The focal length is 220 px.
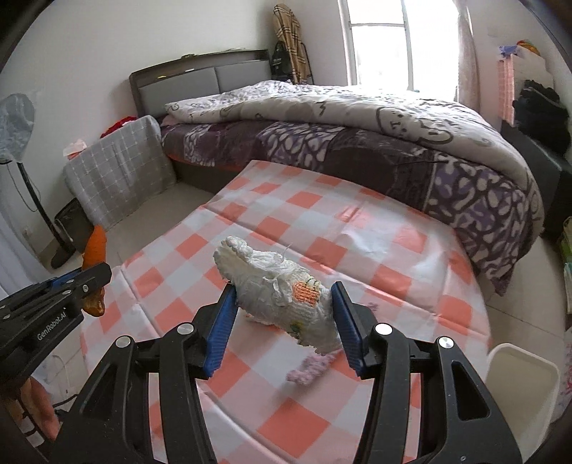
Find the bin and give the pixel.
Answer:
(520, 378)

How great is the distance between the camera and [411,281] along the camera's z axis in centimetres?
27.6

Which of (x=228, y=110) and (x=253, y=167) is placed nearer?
(x=253, y=167)

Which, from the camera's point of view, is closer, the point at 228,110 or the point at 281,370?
the point at 281,370

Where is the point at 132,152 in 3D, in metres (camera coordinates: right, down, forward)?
(-0.912, -0.482, 1.004)

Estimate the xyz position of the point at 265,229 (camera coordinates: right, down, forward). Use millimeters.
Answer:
(-39, -8, 400)

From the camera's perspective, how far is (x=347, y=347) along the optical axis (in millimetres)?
78

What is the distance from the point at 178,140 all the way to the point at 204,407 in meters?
1.187

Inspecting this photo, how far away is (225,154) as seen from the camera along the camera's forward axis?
77.2 centimetres

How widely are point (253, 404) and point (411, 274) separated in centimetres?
27.2

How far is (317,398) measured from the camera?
185mm

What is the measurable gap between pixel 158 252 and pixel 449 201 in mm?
615

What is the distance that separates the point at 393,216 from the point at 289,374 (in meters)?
0.331

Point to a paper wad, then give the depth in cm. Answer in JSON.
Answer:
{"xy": [282, 293], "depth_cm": 10.6}

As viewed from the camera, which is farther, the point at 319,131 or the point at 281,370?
the point at 319,131

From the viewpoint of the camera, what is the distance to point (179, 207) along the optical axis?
1074mm

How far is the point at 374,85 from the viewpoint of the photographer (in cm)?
194.5

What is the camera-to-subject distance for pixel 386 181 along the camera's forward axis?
442 millimetres

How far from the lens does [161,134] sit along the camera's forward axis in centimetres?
110.9
